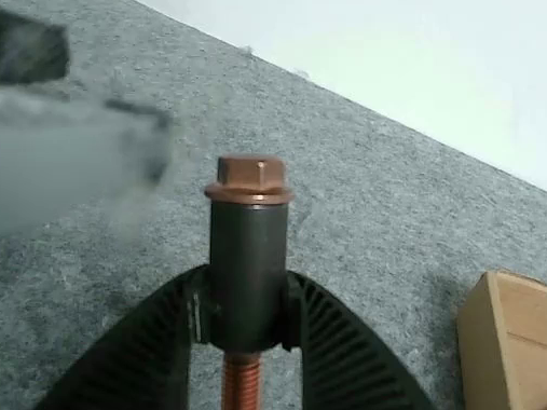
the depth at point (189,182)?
around 31.4 cm
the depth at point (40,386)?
around 19.7 cm
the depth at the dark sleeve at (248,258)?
around 11.3 cm
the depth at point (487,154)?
around 43.6 cm
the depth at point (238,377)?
around 11.9 cm
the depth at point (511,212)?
around 38.7 cm
